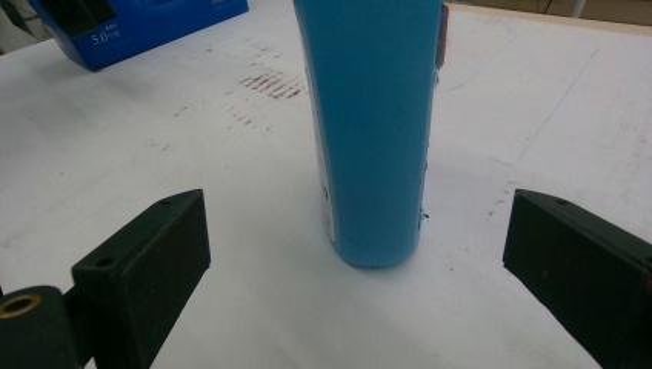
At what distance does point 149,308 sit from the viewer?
2.61 inches

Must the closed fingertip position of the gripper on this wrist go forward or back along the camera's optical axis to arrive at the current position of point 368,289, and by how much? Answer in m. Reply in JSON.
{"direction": "forward", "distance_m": 0.047}

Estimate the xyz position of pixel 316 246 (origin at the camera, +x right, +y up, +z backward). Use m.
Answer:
(-0.005, -0.034, -0.180)

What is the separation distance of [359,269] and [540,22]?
1.214ft

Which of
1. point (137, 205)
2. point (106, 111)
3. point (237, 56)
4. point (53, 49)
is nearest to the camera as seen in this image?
point (137, 205)

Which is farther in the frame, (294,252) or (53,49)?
(53,49)

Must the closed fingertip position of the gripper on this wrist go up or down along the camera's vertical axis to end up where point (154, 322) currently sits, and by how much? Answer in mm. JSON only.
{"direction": "down", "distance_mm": 22}

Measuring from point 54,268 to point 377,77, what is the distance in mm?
209

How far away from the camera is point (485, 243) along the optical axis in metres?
0.170

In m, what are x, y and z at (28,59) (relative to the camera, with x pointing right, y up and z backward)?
(-0.432, 0.181, -0.482)

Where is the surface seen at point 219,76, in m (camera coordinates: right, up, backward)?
(-0.113, 0.115, -0.354)

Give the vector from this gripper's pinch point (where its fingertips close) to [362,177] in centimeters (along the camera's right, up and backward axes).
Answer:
(0.5, 0.9, -1.1)

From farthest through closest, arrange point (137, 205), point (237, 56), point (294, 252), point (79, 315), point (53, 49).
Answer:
point (53, 49) > point (237, 56) > point (137, 205) > point (294, 252) > point (79, 315)

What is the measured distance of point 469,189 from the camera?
0.198m

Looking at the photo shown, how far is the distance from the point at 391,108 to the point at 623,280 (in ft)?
0.227

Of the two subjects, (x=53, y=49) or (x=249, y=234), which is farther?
(x=53, y=49)

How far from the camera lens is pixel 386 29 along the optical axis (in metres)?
0.090

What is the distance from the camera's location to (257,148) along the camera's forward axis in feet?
0.826

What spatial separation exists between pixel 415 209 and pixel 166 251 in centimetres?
10.1

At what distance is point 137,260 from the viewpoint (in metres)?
0.063

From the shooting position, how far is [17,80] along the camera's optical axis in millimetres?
419

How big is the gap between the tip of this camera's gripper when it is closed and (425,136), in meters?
0.035

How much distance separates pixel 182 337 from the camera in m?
0.151

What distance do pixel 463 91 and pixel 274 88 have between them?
0.556ft

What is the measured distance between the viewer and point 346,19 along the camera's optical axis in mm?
90

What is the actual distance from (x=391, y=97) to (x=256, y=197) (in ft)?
0.437

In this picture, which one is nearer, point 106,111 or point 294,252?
point 294,252
